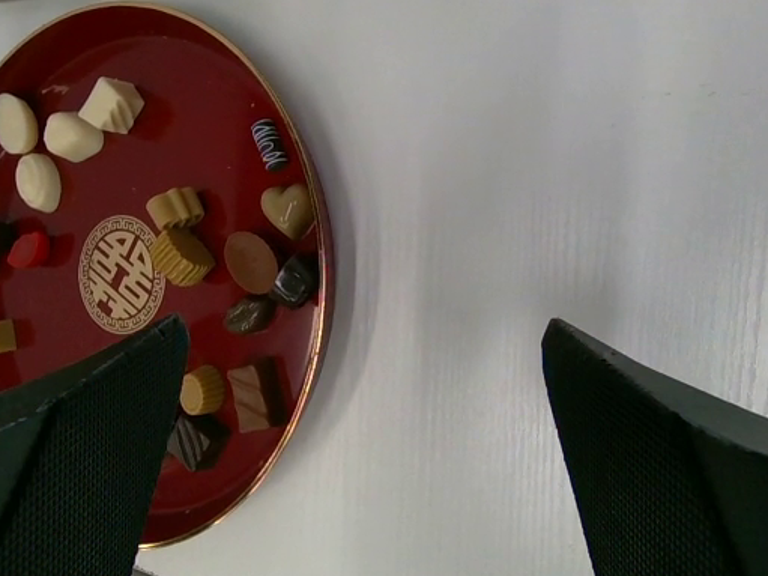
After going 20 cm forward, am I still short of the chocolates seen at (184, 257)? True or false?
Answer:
false
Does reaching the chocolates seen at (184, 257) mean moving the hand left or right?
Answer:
left
